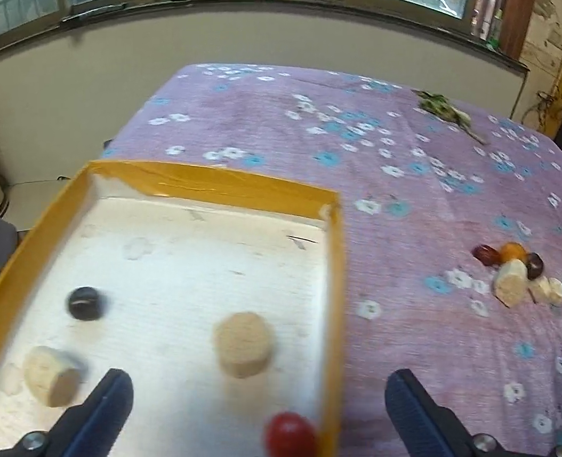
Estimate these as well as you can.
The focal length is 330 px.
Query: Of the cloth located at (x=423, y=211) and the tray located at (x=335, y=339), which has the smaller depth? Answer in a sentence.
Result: I'd say the tray.
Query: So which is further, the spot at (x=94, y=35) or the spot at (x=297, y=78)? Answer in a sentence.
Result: The more distant is the spot at (x=94, y=35).
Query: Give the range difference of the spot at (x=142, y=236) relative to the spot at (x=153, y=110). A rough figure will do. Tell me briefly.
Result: Looks like -7 inches.
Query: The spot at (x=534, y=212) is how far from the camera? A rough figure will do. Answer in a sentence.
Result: I'd estimate 14 inches.
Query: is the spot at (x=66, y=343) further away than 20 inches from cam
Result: No
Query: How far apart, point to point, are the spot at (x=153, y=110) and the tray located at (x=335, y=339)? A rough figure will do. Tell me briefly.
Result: Just about 17 inches.
